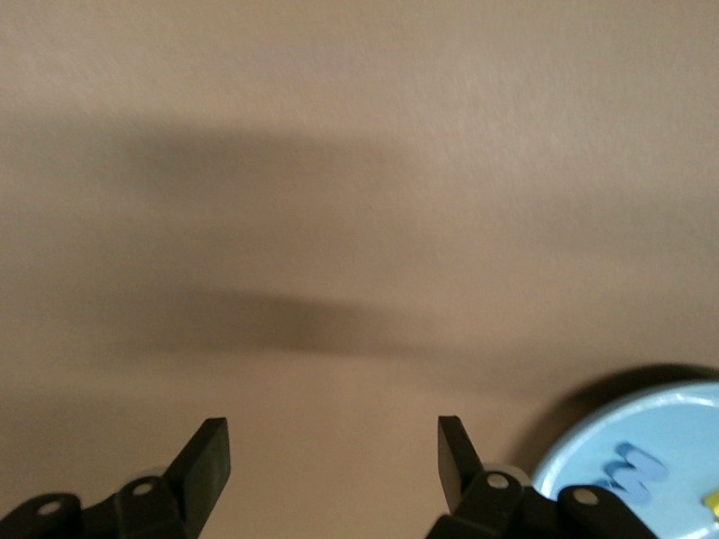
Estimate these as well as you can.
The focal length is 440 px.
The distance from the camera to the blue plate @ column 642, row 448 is 265 millimeters.
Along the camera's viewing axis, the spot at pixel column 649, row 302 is 240 millimeters out.
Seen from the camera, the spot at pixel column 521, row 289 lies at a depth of 238 millimeters.
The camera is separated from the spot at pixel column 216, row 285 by 239 millimeters.
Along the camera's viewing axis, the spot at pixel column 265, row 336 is 247 millimeters out.
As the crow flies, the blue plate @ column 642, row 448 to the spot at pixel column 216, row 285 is 274 millimeters.
